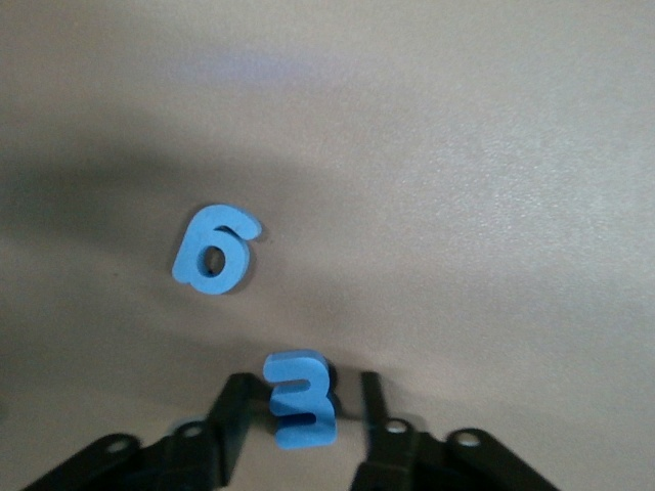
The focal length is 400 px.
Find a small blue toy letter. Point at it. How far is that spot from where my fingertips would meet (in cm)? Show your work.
Where the fingertips would meet: pixel (303, 391), depth: about 16.4 cm
Small blue toy letter: pixel (223, 227), depth: about 14.1 cm
Forward = object depth - fingertip depth = 14.1 - 16.4 = -2.3 cm
Right of the fingertips: about -2.7 cm
Down from the fingertips: about -6.7 cm
Straight-line distance = sqrt(forward^2 + right^2 + down^2) = sqrt((-2.3)^2 + (-2.7)^2 + (-6.7)^2) = 7.6 cm
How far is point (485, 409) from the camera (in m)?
0.154
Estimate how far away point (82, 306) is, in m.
0.151
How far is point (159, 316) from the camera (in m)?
0.151
